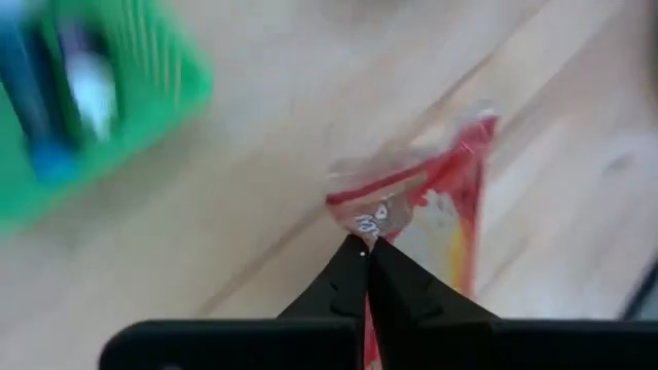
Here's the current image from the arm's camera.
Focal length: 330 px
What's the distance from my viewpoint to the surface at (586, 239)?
0.262 m
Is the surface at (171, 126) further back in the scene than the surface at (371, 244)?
yes
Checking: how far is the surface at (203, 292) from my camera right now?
0.168 m
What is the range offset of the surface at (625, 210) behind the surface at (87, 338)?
0.129 m
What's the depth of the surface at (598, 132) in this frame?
0.274 m
